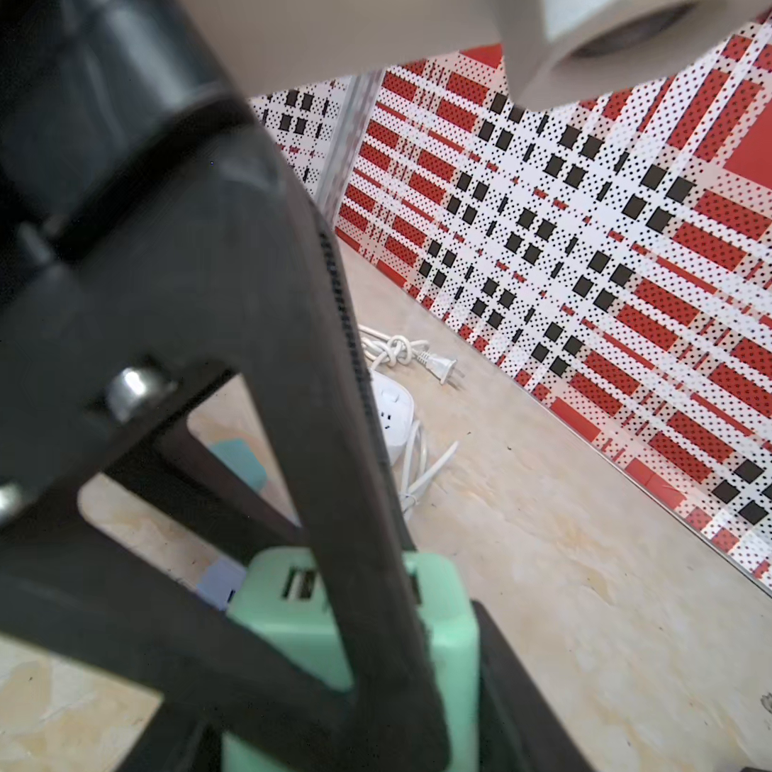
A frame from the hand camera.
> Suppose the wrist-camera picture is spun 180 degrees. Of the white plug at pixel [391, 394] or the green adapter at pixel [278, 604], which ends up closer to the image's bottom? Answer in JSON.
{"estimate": "the white plug"}
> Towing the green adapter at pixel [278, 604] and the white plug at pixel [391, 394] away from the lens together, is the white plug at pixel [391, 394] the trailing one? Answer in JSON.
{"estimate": "no"}
